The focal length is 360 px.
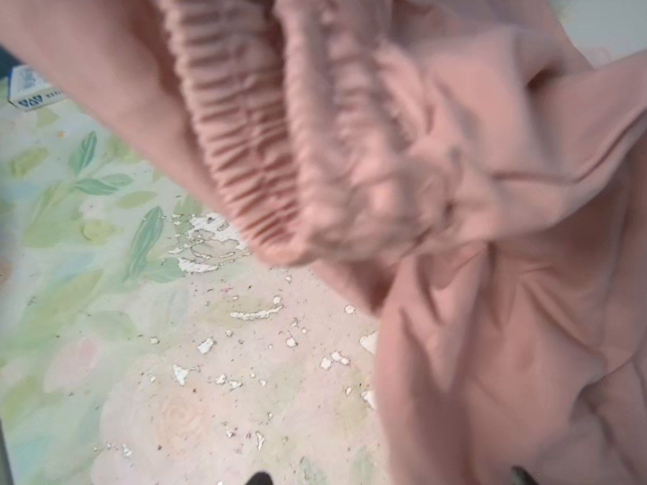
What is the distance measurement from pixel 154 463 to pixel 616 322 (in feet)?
1.014

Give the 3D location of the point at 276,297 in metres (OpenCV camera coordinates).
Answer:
(-0.033, 0.041, 0.282)

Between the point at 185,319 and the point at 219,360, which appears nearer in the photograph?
the point at 219,360

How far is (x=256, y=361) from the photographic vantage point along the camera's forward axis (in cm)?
26.2

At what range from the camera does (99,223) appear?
1.168 ft

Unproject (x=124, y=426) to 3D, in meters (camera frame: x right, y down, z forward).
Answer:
(-0.136, 0.121, 0.264)

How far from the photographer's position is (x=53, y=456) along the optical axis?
0.267 metres

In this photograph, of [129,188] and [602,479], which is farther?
[129,188]

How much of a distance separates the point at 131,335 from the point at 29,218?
164 millimetres

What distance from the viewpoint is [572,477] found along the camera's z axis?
6.76 inches

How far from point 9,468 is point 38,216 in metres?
0.199

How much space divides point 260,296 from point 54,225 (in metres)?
0.209

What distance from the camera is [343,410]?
23.1cm

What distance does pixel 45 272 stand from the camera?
0.343 metres

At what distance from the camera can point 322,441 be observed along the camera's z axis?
226 mm

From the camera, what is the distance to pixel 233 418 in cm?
24.7

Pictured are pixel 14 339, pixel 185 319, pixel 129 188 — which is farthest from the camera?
pixel 129 188

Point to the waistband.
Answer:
[240,133]
